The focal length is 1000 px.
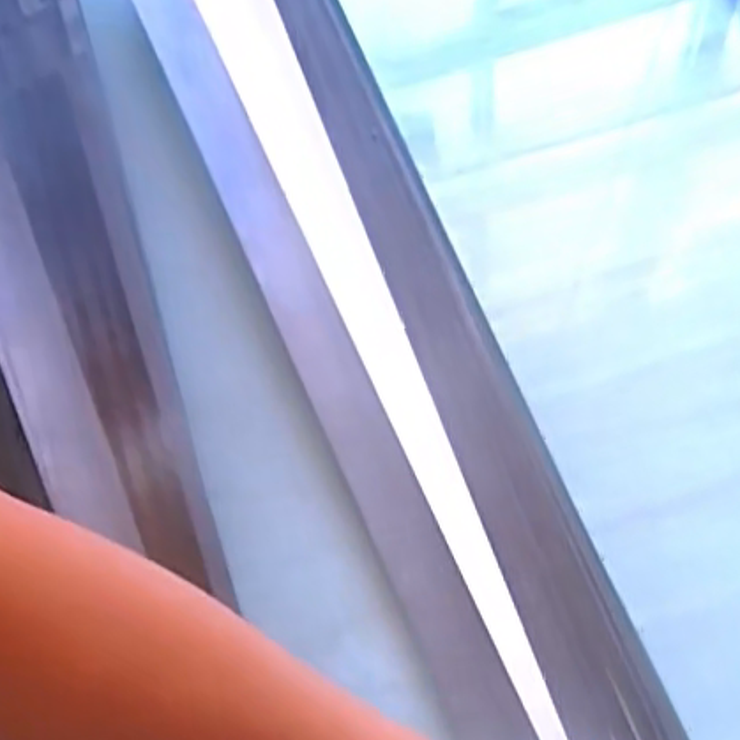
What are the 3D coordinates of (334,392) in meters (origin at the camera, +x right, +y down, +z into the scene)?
(-0.018, 0.016, 0.555)

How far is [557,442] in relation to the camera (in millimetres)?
553

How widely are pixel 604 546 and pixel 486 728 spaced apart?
0.389ft

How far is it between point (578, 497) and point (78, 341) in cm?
29.0

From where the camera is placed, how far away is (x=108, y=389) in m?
0.562

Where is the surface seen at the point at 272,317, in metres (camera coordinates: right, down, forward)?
(-0.053, -0.026, 0.590)

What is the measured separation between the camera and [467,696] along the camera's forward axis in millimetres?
456

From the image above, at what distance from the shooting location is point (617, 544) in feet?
1.659

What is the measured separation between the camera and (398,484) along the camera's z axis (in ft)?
1.692

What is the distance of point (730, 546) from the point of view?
1.638 feet

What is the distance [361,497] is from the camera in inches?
20.60

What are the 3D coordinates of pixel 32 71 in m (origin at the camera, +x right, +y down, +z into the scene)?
(-0.205, -0.177, 0.683)

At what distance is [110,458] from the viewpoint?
0.542 meters

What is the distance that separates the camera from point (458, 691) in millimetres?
459
